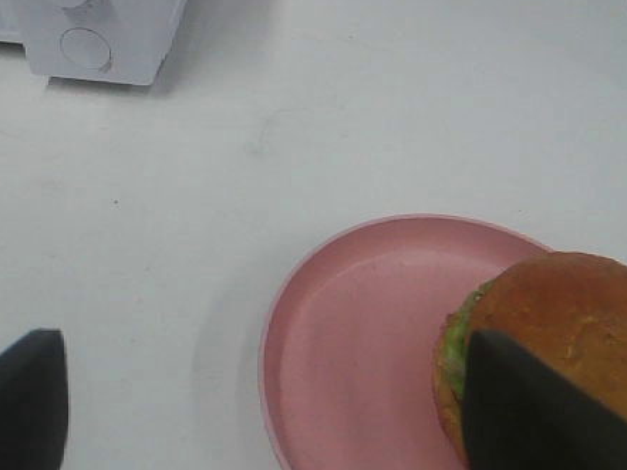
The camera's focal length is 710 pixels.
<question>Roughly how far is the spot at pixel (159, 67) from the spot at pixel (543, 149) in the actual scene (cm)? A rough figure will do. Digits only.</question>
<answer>30</answer>
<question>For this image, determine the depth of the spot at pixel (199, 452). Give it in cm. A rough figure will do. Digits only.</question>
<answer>36</answer>
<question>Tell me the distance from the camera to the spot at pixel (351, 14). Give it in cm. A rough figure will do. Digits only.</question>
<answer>62</answer>
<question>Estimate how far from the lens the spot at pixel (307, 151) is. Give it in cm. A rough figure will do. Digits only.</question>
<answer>51</answer>
